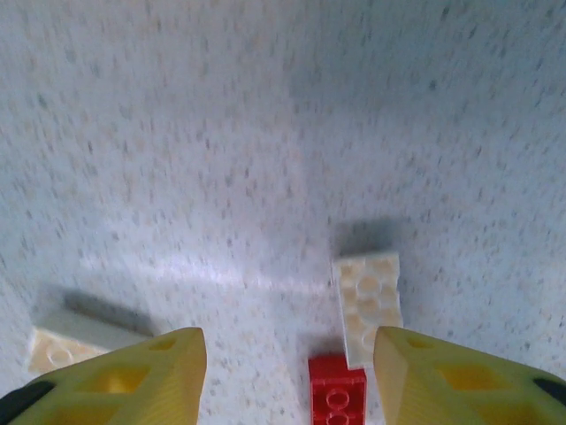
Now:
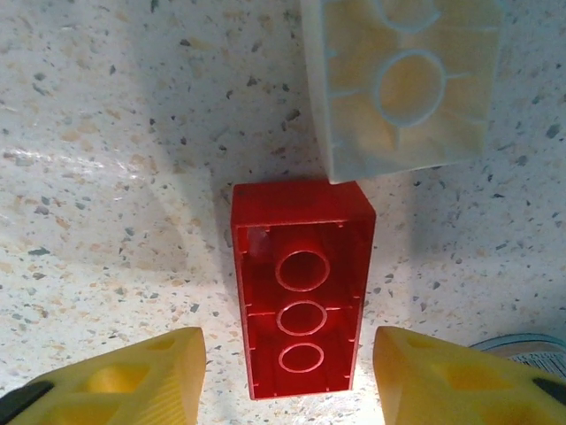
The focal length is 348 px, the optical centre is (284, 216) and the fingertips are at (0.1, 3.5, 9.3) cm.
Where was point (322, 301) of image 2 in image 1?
[347, 412]
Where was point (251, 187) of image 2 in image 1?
[316, 360]
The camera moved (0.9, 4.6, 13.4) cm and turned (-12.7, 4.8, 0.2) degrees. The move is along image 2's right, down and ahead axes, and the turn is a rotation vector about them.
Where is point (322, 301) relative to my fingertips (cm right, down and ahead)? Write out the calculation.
In image 1: (347, 412)
Lens distortion: small, but there's too little parallax to triangulate reliably
Depth by eye: about 9.0 cm
Right of the camera = (x - centre x) * depth / focal length = (322 - 284) * 9.0 / 348 = 1.0 cm
Down from the camera = (y - centre y) * depth / focal length = (301 - 216) * 9.0 / 348 = 2.2 cm
Offset = (right, down, depth) - fingertips = (1.0, 2.2, 9.0) - (0.1, 3.5, 9.3) = (0.9, -1.3, -0.3) cm
Would closing now pinch that exact spot? maybe
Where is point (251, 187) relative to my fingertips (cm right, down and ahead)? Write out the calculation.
In image 1: (316, 360)
Lens distortion: small
Without the rotation = (316, 360) rotated by (12.7, -4.8, -0.2) degrees = (286, 276)
Disparity in y = 276 - 187 = 89 px
Pixels from centre = 276 - 216 = 60 px
Depth = (focal length * move down - pixels from centre * move ahead) / disparity = (348 * 4.6 - 60 * 13.4) / 89 = (1600.8 - 804) / 89 = 796.8 / 89 = 9.0 cm
Right of the camera = (x - centre x) * depth / focal length = (251 - 284) * 9.0 / 348 = -0.9 cm
Down from the camera = (y - centre y) * depth / focal length = (187 - 216) * 9.0 / 348 = -0.8 cm
Offset = (right, down, depth) - fingertips = (-0.9, -0.8, 9.0) - (0.1, 3.5, 9.3) = (-1.0, -4.3, -0.3) cm
Would closing now pinch that exact spot? no
